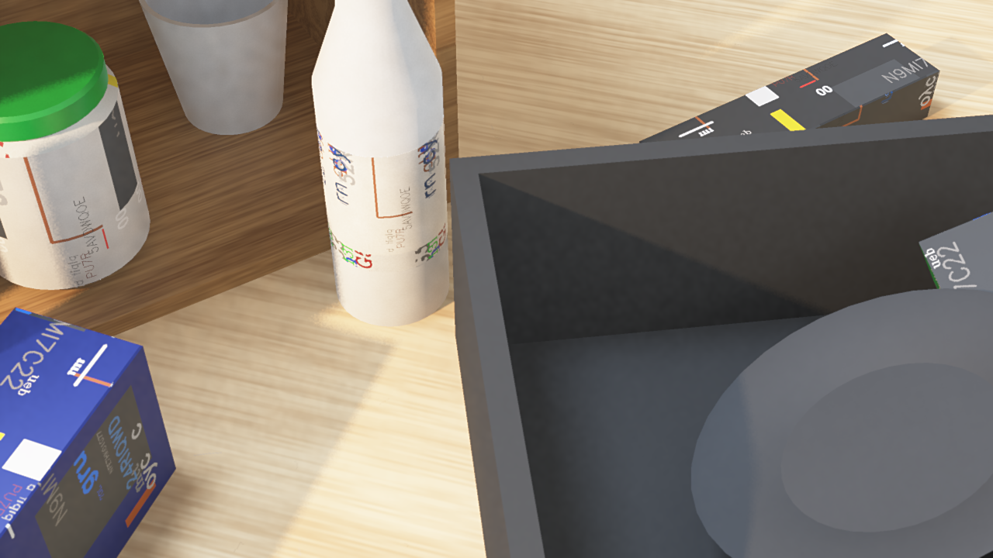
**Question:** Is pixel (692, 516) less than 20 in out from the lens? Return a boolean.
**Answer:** false

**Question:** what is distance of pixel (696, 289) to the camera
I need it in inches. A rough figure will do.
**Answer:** Somewhere near 28 in.

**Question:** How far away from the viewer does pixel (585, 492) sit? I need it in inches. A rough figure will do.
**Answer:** Close to 26 in.

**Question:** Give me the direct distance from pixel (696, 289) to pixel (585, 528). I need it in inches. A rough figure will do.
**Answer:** Estimated: 5 in.

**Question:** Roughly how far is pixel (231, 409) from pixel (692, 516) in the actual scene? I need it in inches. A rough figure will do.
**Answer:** Just about 9 in.

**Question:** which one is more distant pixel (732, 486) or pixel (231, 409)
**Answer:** Pixel (231, 409) lies farther out.

